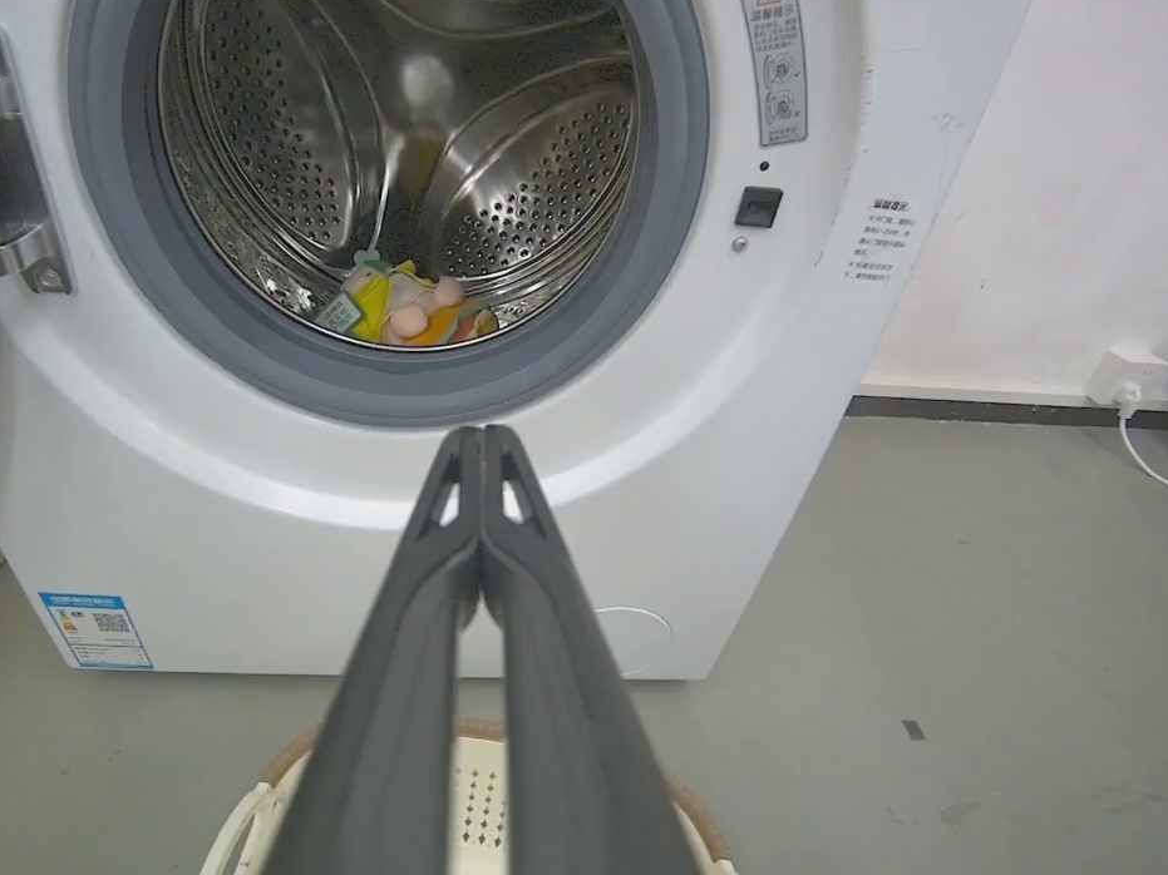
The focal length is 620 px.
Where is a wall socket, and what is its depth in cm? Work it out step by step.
Position in the image: (1132, 365)
Edge pixels: (1100, 404), (1146, 349)
Size in the image = sqrt((1146 - 1100)**2 + (404 - 349)**2) = 72 px
Physical size ~ 11.7 cm
Depth = focal length * physical size / size in the image = 620 * 11.7 / 72 = 100.8 cm
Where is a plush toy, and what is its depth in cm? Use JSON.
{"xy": [395, 309], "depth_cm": 58.4}
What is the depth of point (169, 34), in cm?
34.1
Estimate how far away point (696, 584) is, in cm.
51.3
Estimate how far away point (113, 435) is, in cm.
40.6
